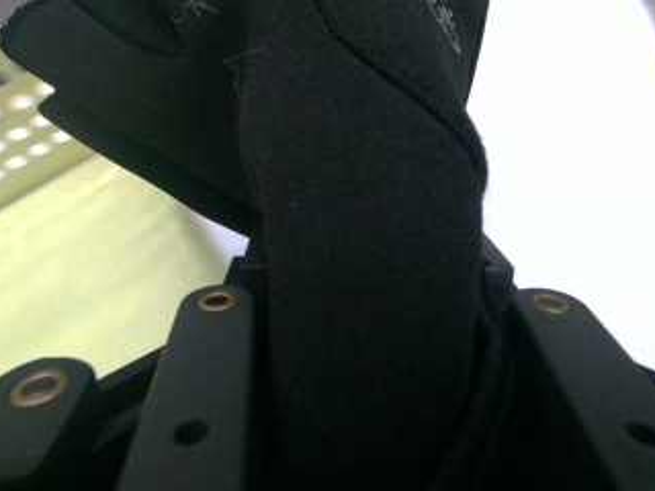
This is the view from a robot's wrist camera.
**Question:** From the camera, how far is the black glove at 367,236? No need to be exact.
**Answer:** roughly 6 cm

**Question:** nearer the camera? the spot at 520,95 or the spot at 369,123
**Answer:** the spot at 369,123

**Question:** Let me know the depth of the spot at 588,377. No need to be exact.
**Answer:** roughly 6 cm

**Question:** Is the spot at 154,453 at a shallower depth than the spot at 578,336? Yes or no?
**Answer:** yes

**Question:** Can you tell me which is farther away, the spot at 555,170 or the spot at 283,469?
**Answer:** the spot at 555,170

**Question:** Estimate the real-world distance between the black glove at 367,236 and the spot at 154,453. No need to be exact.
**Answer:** roughly 4 cm

